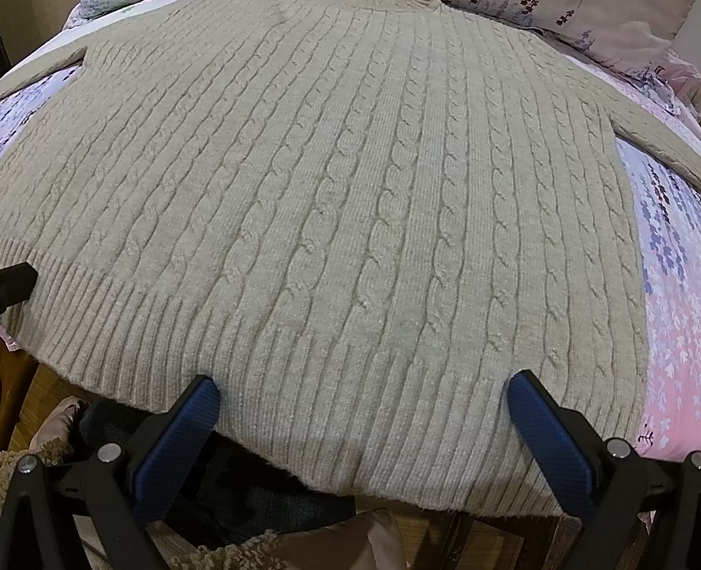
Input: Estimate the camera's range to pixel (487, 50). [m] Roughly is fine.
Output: 0.23 m.
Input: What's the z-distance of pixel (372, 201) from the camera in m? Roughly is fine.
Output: 0.14 m.
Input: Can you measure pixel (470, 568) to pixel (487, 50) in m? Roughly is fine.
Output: 0.70 m.
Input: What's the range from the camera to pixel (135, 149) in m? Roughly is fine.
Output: 0.15 m.
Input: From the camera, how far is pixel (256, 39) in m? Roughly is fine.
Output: 0.21 m.
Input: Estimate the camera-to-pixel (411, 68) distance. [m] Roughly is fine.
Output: 0.20 m.
